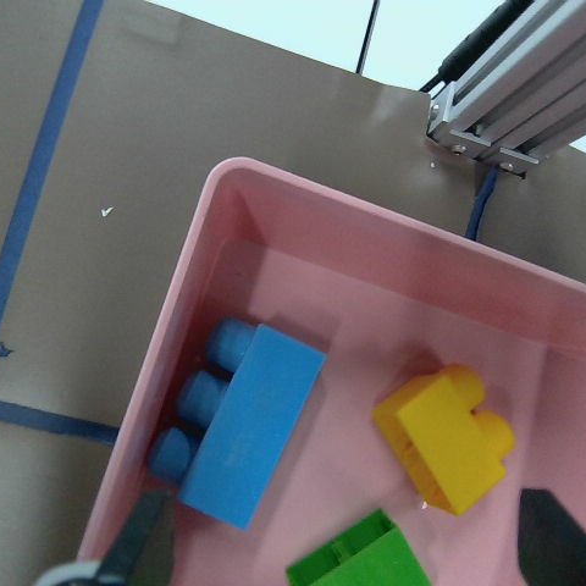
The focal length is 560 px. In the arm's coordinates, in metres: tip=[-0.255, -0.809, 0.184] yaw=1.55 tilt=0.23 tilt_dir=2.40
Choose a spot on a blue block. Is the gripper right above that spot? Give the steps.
Blue block: at (258, 409)
Where the gripper would land: (291, 422)
Error right in the image ~ -0.017 m
Error up in the image ~ 0.008 m
Image right, in the arm's axes = (cos(yaw), sin(yaw)) = (cos(1.55), sin(1.55)) = (0.021, 1.000)
Image up, in the arm's axes = (-sin(yaw), cos(yaw)) = (-1.000, 0.021)
Move = error right * image right + error up * image up = -0.017 * (0.021, 1.000) + 0.008 * (-1.000, 0.021) = (-0.008, -0.017) m
Target = tip + move = (-0.255, -0.809) + (-0.008, -0.017) = (-0.263, -0.826) m
Length of the move = sqrt((-0.008)**2 + (-0.017)**2) = 0.019 m
Lined up (within 0.02 m)? 0.019 < 0.02, so yes
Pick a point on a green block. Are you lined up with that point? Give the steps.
Green block: at (371, 554)
Where the gripper would land: (291, 422)
Error right in the image ~ 0.047 m
Error up in the image ~ -0.075 m
Image right, in the arm's axes = (cos(yaw), sin(yaw)) = (cos(1.55), sin(1.55)) = (0.021, 1.000)
Image up, in the arm's axes = (-sin(yaw), cos(yaw)) = (-1.000, 0.021)
Move = error right * image right + error up * image up = 0.047 * (0.021, 1.000) + (-0.075) * (-1.000, 0.021) = (0.076, 0.045) m
Target = tip + move = (-0.255, -0.809) + (0.076, 0.045) = (-0.179, -0.764) m
Length of the move = sqrt(0.076**2 + 0.045**2) = 0.088 m
Lined up (within 0.02 m)? 0.088 >= 0.02, so no
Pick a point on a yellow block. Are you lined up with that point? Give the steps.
Yellow block: at (451, 448)
Where the gripper would land: (291, 422)
Error right in the image ~ 0.087 m
Error up in the image ~ -0.017 m
Image right, in the arm's axes = (cos(yaw), sin(yaw)) = (cos(1.55), sin(1.55)) = (0.021, 1.000)
Image up, in the arm's axes = (-sin(yaw), cos(yaw)) = (-1.000, 0.021)
Move = error right * image right + error up * image up = 0.087 * (0.021, 1.000) + (-0.017) * (-1.000, 0.021) = (0.019, 0.087) m
Target = tip + move = (-0.255, -0.809) + (0.019, 0.087) = (-0.236, -0.722) m
Length of the move = sqrt(0.019**2 + 0.087**2) = 0.089 m
Lined up (within 0.02 m)? 0.089 >= 0.02, so no
